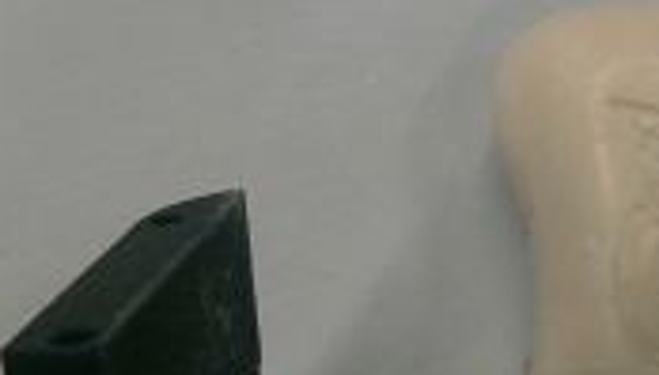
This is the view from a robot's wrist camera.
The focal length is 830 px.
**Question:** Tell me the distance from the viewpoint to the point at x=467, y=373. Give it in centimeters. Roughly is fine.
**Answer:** 14 centimeters

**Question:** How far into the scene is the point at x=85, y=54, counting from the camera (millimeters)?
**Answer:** 164 millimeters

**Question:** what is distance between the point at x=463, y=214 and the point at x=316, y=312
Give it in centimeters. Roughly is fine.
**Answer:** 3 centimeters

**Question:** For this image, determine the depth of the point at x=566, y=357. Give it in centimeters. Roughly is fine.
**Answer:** 11 centimeters

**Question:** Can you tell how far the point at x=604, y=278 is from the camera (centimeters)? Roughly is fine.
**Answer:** 11 centimeters

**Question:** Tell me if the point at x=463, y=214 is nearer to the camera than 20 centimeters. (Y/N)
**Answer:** Y

